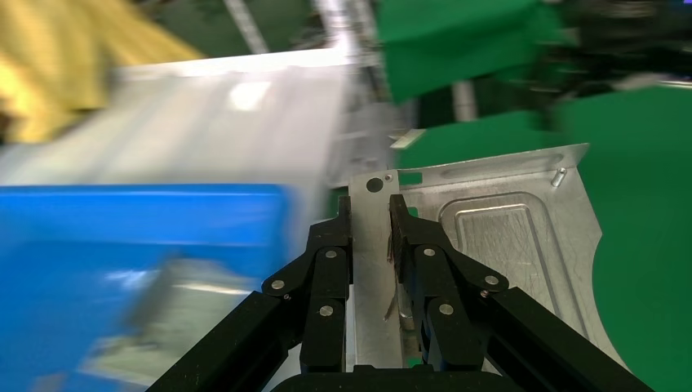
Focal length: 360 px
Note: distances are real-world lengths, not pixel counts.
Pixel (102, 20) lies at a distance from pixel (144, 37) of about 0.072 m.
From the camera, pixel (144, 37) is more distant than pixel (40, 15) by 0.124 m.
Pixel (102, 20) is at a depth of 0.679 m.
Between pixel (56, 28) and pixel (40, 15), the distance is 0.025 m.
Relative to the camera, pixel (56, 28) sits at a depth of 0.613 m.
